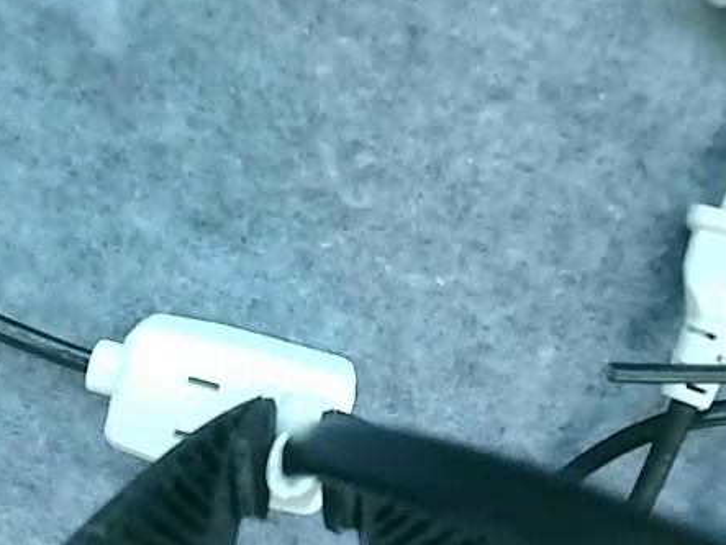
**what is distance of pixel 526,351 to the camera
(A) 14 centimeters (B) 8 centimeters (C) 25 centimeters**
(A) 14 centimeters

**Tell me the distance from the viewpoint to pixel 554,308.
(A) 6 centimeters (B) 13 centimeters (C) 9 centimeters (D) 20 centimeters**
(B) 13 centimeters

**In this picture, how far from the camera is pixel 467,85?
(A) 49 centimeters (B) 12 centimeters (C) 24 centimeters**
(B) 12 centimeters

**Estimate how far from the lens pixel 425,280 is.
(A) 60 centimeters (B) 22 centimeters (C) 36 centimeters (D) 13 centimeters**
(D) 13 centimeters

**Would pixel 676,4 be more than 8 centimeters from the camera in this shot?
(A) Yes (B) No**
(A) Yes

